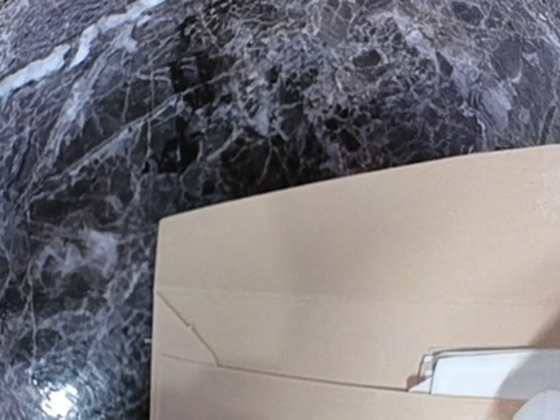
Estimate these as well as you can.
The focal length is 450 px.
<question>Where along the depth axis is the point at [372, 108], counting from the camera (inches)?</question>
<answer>approximately 4 inches</answer>
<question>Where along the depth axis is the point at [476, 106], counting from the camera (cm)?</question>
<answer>approximately 11 centimetres</answer>
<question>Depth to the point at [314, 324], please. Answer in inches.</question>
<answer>approximately 4 inches</answer>
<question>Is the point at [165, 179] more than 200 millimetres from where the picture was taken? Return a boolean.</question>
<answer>false</answer>
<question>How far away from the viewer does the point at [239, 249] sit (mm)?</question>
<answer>approximately 97 millimetres</answer>
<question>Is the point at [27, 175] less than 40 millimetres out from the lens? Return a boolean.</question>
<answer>false</answer>
